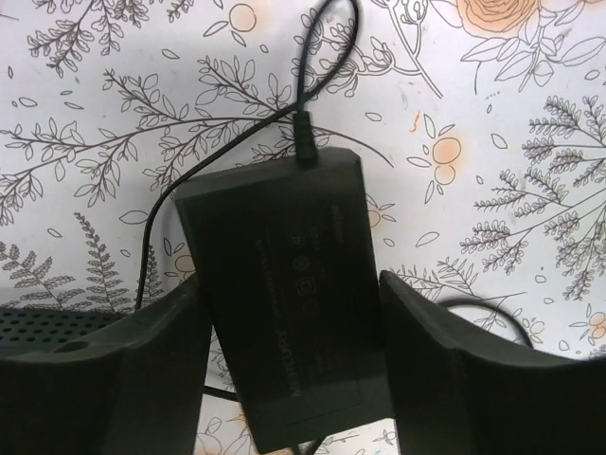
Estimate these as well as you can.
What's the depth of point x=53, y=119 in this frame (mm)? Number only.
126

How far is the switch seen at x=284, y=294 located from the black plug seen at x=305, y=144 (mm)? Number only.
54

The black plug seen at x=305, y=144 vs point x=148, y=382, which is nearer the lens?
point x=148, y=382

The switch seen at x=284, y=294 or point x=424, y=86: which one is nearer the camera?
switch seen at x=284, y=294

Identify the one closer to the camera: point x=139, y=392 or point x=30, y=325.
point x=139, y=392

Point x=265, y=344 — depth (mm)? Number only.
129

